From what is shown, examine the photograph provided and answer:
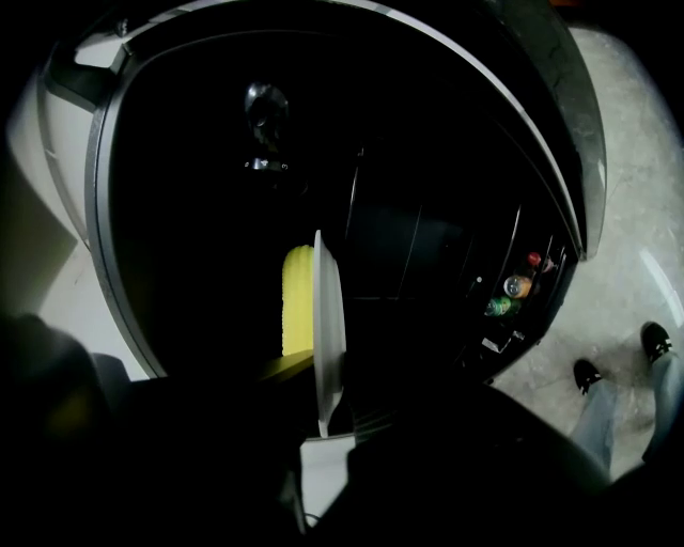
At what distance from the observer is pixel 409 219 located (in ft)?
1.11

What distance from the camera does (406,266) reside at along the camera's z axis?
397 millimetres

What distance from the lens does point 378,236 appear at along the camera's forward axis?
34.8cm

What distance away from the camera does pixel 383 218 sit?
1.081ft

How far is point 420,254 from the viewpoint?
0.39 metres

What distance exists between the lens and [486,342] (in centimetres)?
31.2
